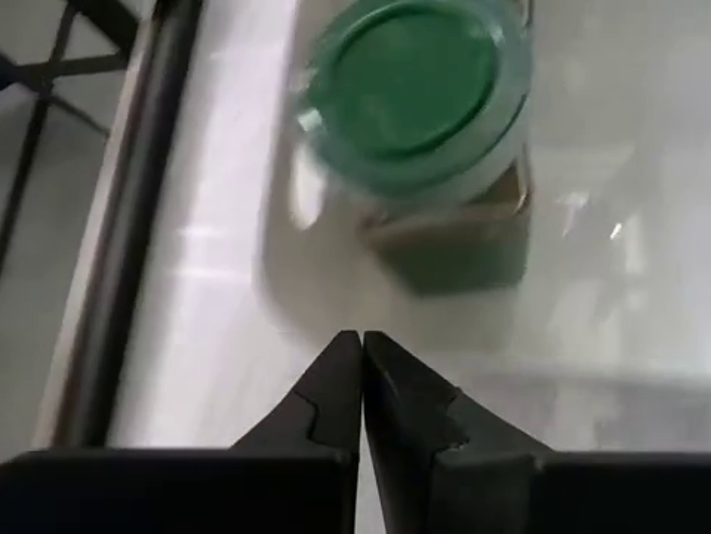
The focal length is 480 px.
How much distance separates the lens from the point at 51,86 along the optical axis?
154.1cm

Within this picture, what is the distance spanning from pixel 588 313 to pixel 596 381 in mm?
23

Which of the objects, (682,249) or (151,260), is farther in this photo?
(151,260)

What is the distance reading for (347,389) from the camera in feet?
0.249

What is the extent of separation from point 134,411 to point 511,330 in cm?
16.5

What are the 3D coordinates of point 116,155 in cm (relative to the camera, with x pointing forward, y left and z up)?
(23.7, 12.3, 5.7)

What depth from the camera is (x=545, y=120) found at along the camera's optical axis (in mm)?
188

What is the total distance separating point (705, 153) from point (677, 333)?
0.063m

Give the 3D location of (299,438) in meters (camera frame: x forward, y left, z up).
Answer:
(0.060, 0.007, -0.022)

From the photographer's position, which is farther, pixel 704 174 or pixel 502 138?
pixel 704 174

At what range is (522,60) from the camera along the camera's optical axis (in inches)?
3.13

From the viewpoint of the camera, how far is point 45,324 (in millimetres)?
1205

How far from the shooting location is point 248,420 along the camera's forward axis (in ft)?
0.636

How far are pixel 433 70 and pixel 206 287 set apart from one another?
0.533 feet

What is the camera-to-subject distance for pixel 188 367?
0.208 m

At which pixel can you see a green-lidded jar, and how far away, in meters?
(424, 131), 0.080 meters

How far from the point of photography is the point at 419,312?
0.182m

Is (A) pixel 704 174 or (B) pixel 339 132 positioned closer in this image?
(B) pixel 339 132
